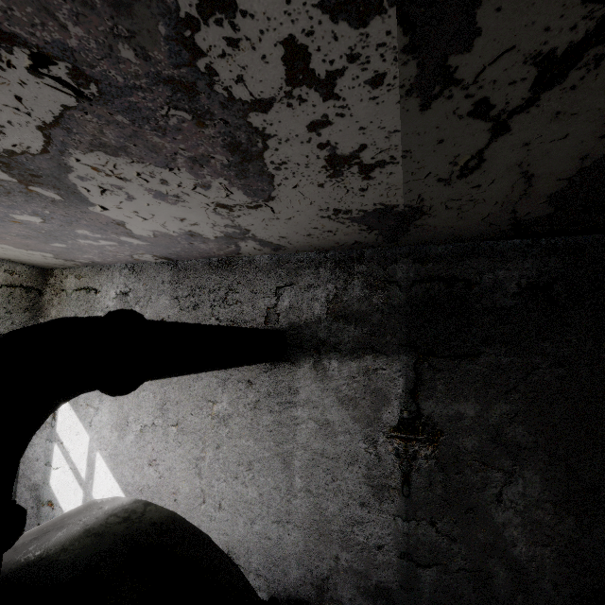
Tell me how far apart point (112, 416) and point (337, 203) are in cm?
666

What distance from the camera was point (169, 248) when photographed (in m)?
5.67

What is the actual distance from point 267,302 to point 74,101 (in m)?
4.03

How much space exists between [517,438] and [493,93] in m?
4.37

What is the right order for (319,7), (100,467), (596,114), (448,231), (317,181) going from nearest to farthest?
(319,7), (596,114), (317,181), (448,231), (100,467)

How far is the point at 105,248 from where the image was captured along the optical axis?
19.1 ft

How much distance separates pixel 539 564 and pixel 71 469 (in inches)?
350

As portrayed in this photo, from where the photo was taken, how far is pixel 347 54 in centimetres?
168

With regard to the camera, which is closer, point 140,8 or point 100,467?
point 140,8

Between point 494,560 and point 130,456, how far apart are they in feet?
21.9

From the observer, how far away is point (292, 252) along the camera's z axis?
18.7 ft

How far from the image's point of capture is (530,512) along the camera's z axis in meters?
4.09

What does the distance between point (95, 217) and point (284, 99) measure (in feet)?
11.8

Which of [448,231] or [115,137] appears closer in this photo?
[115,137]

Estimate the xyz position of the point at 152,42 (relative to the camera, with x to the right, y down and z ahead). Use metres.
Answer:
(-0.82, -1.42, 1.65)

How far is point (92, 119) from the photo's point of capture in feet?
7.45

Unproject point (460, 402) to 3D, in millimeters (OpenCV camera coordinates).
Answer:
(2366, 1490, 4520)

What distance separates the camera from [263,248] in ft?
17.9

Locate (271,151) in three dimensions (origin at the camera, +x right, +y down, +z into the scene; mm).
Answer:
(-263, -1290, 2588)

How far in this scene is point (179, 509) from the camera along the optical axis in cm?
587

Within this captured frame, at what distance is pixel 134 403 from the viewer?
653cm

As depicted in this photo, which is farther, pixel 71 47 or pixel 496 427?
pixel 496 427

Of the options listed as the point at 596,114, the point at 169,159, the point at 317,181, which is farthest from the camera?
the point at 317,181
